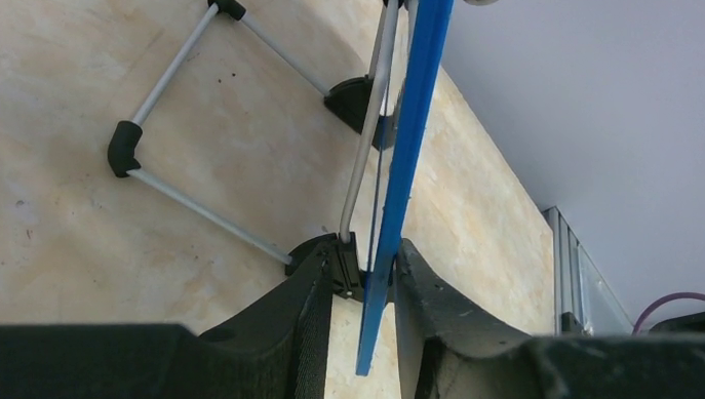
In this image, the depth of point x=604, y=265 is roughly 0.72 m.
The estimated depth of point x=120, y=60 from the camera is 0.22 m.
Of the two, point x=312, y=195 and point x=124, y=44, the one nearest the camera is point x=124, y=44.
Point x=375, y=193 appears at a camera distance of 0.34 m.
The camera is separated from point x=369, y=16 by 0.47 m.
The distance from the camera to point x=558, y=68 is 0.59 m.
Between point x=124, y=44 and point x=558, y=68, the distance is 0.55 m.
